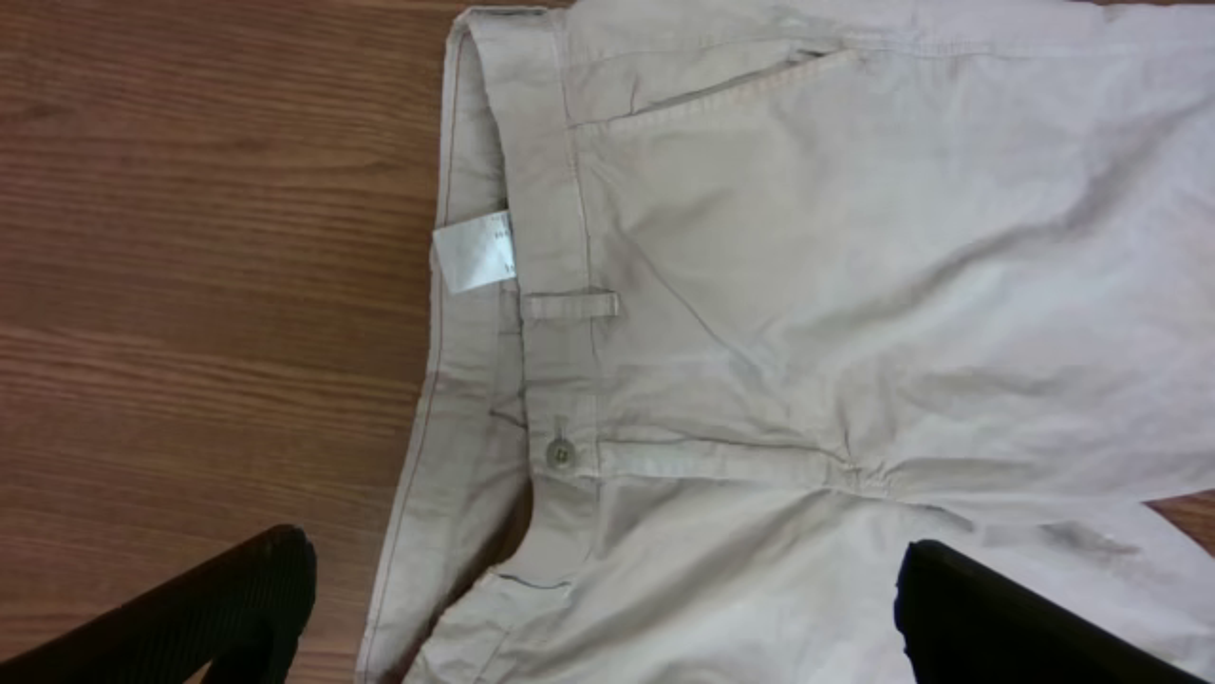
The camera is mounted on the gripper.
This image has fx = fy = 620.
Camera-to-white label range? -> roughly 0.350 meters
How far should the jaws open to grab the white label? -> roughly 0.041 meters
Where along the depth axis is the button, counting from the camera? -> roughly 0.368 meters
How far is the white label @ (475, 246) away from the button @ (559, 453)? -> roughly 0.130 meters
